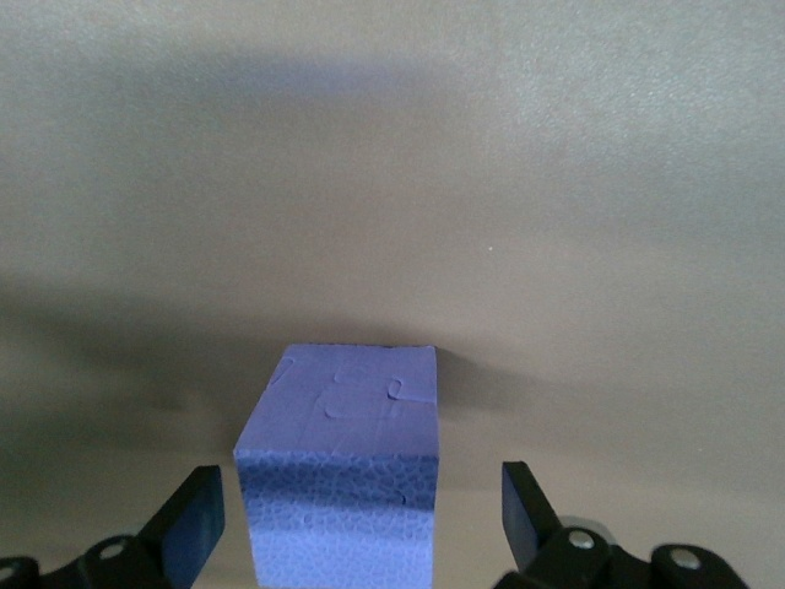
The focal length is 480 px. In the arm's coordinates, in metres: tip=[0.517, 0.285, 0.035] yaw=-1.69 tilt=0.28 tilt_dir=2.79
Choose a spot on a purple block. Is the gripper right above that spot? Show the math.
Purple block: at (336, 453)
Where the gripper would land: (364, 469)
Gap right in the picture ≈ -0.003 m
Gap up in the picture ≈ 0.028 m
Picture right, in the arm's axes = (cos(yaw), sin(yaw)) = (cos(-1.69), sin(-1.69)) = (-0.119, -0.993)
Picture up, in the arm's axes = (-sin(yaw), cos(yaw)) = (0.993, -0.119)
Move = gap right × picture right + gap up × picture up = -0.003 × (-0.119, -0.993) + 0.028 × (0.993, -0.119) = (0.028, 0.000) m
New position = tip + move = (0.517, 0.285) + (0.028, 0.000) = (0.545, 0.285) m
Length of the move = √(0.028² + 0.000²) = 0.028 m
Lined up (within 0.02 m)? 0.028 ≥ 0.02, so no
